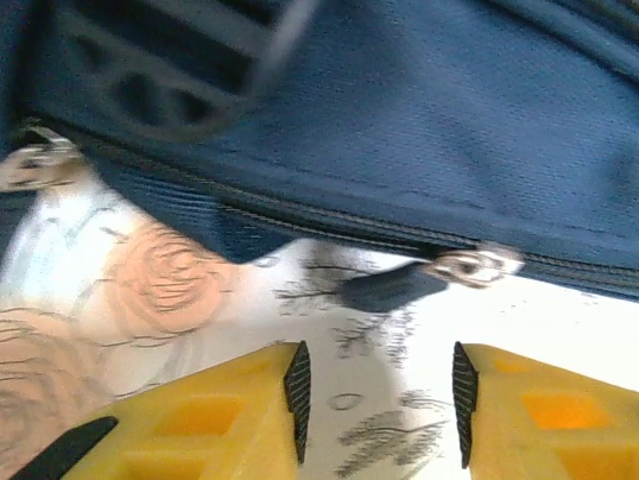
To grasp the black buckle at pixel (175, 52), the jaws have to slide left.
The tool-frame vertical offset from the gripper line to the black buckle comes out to 6.2 centimetres up.
